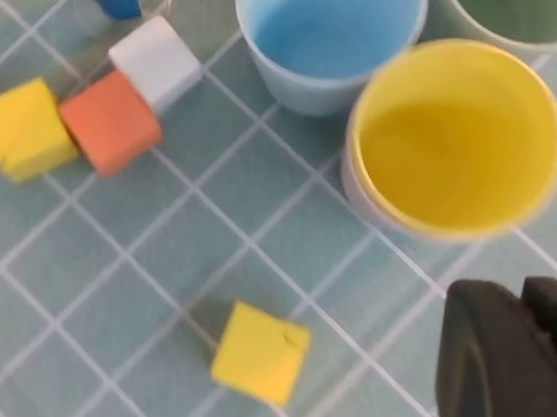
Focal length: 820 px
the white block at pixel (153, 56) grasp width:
4.0 centimeters
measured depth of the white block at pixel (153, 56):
39.9 centimeters
